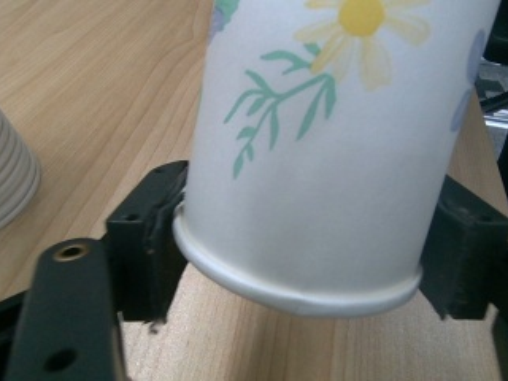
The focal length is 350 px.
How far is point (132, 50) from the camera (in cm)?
26.7
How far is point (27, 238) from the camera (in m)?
0.163
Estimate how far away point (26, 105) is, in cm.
22.2
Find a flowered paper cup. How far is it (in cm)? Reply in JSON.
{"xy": [316, 151], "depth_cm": 6.1}
